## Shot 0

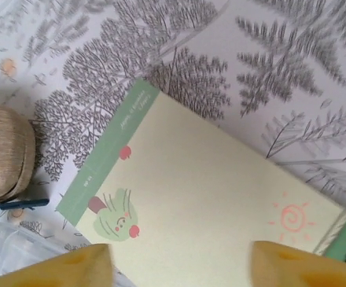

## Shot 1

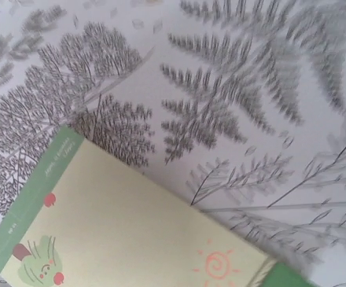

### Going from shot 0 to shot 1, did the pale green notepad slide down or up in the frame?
down

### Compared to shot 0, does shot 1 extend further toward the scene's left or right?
right

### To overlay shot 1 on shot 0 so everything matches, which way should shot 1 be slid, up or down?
up

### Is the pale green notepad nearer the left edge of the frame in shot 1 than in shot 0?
yes

